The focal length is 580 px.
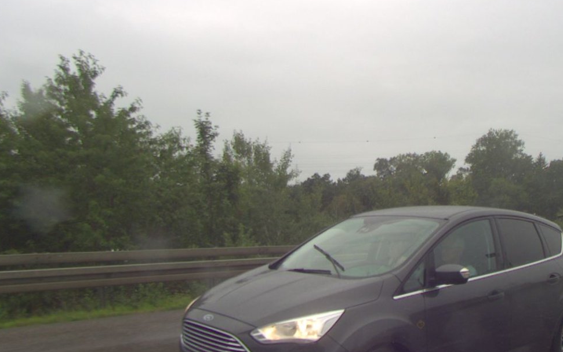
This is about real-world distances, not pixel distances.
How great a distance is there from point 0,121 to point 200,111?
708 cm

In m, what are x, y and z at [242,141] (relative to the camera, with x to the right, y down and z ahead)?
(-1.68, -1.47, 26.57)

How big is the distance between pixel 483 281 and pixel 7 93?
14564 millimetres

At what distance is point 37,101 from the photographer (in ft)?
50.0

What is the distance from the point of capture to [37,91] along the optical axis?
15432mm

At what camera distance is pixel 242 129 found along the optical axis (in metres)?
26.6

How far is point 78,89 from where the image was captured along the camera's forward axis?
49.2 ft

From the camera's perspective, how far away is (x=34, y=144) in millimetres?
15866

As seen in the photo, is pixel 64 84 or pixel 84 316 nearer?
pixel 84 316

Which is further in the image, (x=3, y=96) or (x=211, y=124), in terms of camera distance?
(x=211, y=124)

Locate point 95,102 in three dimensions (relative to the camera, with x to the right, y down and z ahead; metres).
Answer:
(-4.90, -1.83, 15.93)

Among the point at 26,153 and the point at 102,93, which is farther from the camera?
the point at 26,153

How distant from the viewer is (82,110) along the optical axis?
46.0 feet

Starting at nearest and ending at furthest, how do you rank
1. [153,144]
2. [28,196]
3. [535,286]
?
1. [535,286]
2. [28,196]
3. [153,144]

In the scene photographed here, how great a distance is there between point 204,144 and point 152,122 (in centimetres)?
236

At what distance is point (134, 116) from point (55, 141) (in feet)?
6.83

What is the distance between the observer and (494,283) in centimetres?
455

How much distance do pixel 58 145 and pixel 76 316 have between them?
791 centimetres

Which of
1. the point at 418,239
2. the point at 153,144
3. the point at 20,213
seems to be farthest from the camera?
the point at 153,144

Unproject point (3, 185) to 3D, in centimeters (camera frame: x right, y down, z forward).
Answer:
(-653, 26, 1427)

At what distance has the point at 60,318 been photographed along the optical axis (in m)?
8.44

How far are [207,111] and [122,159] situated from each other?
24.6ft

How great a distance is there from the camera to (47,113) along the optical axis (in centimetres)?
1714
